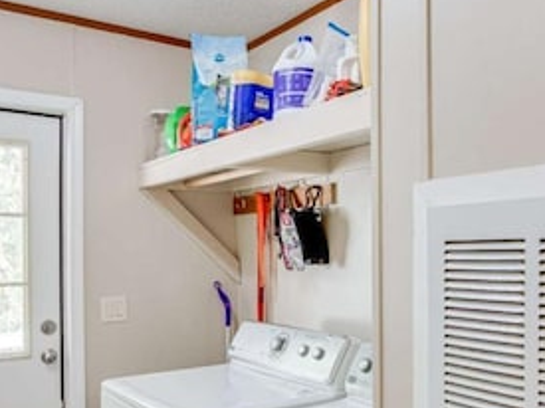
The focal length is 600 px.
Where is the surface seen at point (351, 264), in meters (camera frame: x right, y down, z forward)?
(0.32, 0.24, 2.31)

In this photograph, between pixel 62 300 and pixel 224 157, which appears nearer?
pixel 224 157

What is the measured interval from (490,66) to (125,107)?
7.71ft

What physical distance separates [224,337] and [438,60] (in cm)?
237

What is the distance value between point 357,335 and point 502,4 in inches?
65.3

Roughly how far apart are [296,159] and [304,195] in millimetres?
438

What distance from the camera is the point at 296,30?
2.74 m

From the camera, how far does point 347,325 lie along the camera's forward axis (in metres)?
2.31

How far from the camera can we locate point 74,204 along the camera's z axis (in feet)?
9.15

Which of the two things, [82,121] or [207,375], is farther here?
[82,121]

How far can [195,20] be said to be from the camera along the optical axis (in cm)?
279

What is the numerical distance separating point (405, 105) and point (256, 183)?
190cm

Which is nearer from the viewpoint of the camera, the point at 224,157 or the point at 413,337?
the point at 413,337

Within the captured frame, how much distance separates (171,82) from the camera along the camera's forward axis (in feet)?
10.0

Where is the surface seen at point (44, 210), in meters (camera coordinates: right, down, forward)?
(-0.96, 0.04, 2.78)

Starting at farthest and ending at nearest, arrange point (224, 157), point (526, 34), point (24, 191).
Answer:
point (24, 191) > point (224, 157) > point (526, 34)

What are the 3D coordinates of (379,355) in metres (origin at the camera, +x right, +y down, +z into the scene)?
(0.19, 0.27, 1.03)

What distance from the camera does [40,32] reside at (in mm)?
2763

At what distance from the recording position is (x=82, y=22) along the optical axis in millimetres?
2843

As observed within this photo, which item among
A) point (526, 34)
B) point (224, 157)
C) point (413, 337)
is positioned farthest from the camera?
point (224, 157)

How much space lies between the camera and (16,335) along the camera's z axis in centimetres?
270

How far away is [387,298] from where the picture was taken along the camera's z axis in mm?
1019

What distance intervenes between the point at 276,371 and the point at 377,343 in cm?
130
